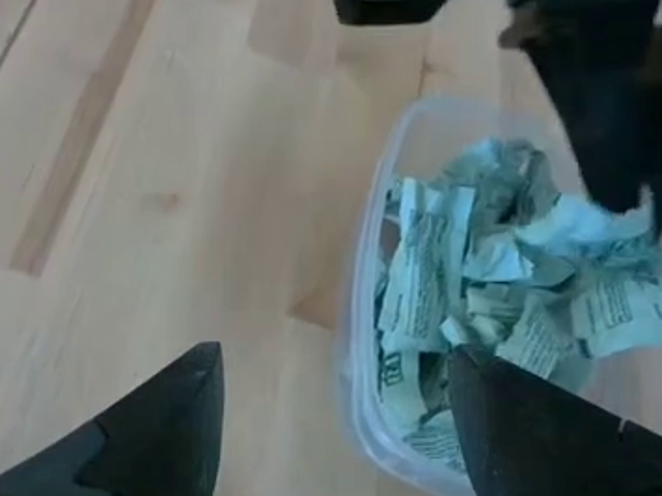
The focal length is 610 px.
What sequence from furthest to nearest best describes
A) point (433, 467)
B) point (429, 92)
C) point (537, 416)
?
1. point (429, 92)
2. point (433, 467)
3. point (537, 416)

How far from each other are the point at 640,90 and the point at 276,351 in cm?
14.1

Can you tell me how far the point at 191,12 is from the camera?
0.895ft

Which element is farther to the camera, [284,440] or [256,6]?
[256,6]

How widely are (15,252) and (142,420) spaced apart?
0.152m

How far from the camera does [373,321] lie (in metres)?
0.193

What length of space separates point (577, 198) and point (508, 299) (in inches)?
1.49

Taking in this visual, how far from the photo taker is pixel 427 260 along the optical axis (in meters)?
0.196

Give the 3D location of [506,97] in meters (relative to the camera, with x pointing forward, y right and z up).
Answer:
(0.326, 0.091, 0.079)

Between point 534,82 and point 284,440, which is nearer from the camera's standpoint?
point 284,440

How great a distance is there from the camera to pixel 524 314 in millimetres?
197

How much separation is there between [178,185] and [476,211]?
11.1 cm

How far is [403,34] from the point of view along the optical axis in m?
0.318

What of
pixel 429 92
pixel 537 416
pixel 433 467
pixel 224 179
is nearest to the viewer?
pixel 537 416

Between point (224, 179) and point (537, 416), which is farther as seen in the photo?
point (224, 179)

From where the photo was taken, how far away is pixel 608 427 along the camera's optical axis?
7.5 centimetres

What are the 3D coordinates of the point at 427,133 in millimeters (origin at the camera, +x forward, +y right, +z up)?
(294, 46, 55)

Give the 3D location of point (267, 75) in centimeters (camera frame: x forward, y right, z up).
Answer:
(27.3, -2.9, 7.7)

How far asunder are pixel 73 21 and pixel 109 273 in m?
0.115

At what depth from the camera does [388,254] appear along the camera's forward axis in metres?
0.211

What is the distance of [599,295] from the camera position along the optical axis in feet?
0.649

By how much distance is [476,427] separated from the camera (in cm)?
9.5

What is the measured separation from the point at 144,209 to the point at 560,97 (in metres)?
0.149
